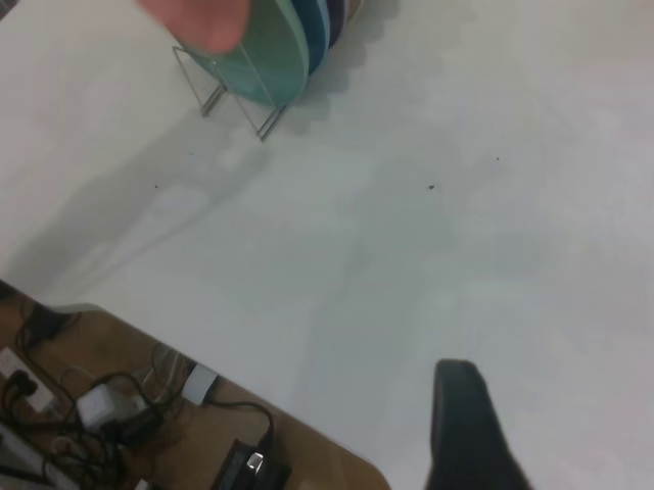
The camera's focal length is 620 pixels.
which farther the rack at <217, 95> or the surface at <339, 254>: the rack at <217, 95>
